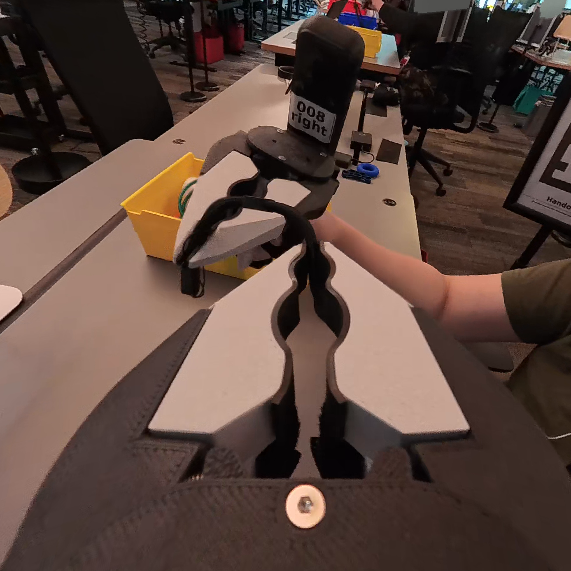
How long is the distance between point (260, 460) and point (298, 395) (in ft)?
0.281

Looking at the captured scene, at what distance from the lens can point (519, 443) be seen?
0.059 m

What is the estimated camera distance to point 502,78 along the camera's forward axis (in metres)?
4.178

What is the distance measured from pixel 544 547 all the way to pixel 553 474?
1.3cm

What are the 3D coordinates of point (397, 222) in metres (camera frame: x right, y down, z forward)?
(0.265, -0.148, 0.734)

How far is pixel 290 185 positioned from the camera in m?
0.231

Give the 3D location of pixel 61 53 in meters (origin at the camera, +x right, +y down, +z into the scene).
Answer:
(-0.544, -0.580, 0.865)

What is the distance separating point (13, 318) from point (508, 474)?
0.584 meters

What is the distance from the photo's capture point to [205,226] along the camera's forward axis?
177 millimetres

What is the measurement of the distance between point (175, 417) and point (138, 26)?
242.94 inches

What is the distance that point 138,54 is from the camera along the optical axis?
115.2cm

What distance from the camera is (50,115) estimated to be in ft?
7.500

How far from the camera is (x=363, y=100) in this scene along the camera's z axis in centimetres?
148.8

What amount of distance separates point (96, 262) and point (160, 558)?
59.6 centimetres

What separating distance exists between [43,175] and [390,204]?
1983 mm

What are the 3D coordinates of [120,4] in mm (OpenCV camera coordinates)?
(-511, -900, 1086)

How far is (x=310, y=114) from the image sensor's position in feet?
0.827

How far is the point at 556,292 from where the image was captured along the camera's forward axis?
36.2 cm
